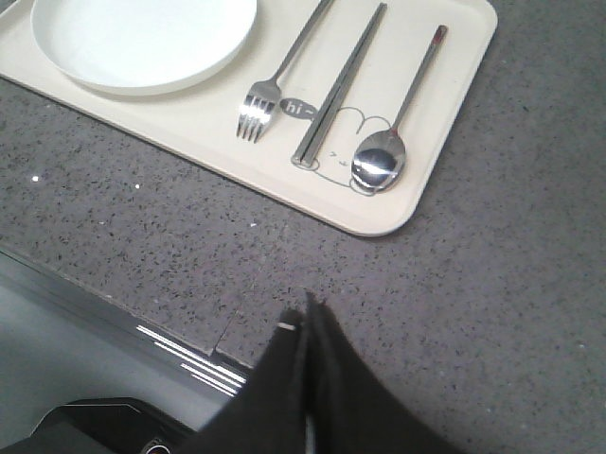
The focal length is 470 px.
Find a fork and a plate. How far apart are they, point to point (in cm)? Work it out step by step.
Fork: at (263, 95), depth ~ 35.7 cm
Plate: at (135, 47), depth ~ 39.0 cm
Difference across the image ~ 11.8 cm
Depth difference = 39.0 - 35.7 = 3.3 cm
Straight-line distance = sqrt(difference across the image**2 + depth difference**2) = sqrt(11.8**2 + 3.3**2) = 12.3 cm
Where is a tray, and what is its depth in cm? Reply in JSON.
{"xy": [190, 122], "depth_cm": 35.8}
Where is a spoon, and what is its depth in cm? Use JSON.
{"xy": [380, 158], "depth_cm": 33.5}
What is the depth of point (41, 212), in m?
0.32
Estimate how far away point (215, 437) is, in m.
0.07
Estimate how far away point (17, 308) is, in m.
1.01
